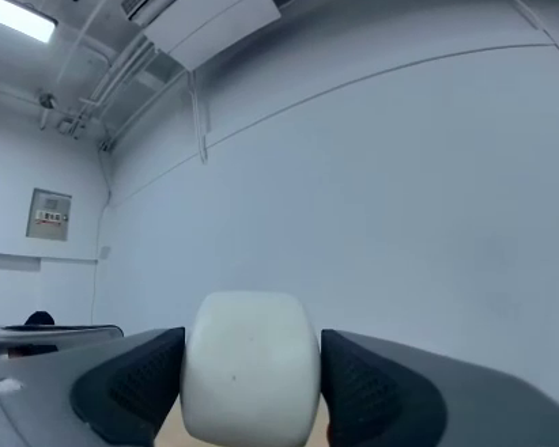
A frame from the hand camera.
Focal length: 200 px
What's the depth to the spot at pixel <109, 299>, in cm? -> 164.8 cm
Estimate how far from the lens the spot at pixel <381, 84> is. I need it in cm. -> 89.9 cm
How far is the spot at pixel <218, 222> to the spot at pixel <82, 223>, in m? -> 1.847 m
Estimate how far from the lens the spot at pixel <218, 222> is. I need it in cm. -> 117.0 cm
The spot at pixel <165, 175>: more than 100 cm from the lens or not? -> Yes
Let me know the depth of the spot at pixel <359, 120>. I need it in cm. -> 92.2 cm
